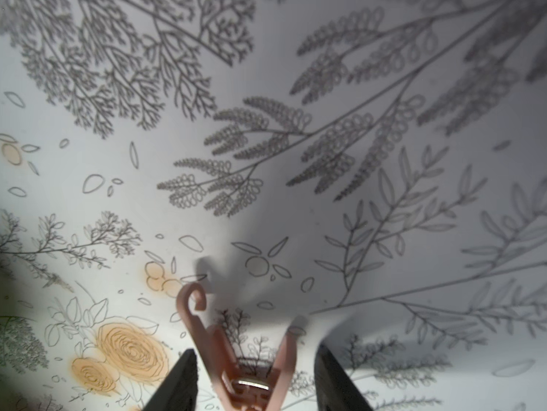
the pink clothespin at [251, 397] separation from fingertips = 2 centimeters
